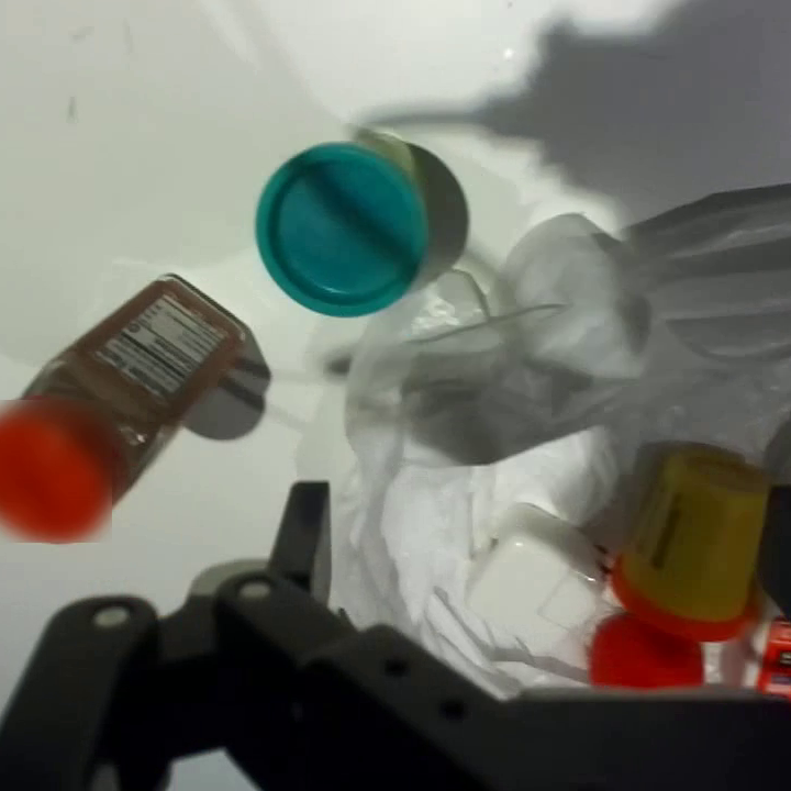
the brown bottle @ <64, 448> width, estimated ... 1.6 inches
estimated depth of the brown bottle @ <64, 448> ... 8.8 inches
